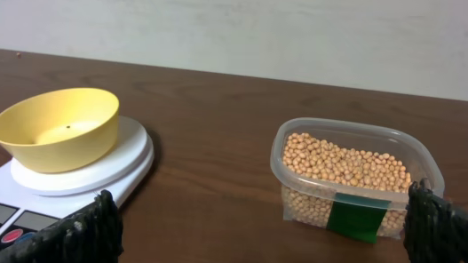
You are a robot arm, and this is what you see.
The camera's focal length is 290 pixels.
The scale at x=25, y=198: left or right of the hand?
Left

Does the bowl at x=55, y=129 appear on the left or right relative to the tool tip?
Left

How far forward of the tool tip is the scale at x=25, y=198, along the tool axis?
About 14.8 centimetres

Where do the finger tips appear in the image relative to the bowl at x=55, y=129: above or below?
Below

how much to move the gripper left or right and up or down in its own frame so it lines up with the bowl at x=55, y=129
Left 23.7 centimetres, down 8.0 centimetres

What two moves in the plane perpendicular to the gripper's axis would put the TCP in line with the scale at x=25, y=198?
Left 22.8 centimetres, down 11.7 centimetres

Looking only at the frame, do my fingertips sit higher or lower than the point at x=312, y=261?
Higher

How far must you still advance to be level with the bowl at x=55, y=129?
About 22.5 centimetres

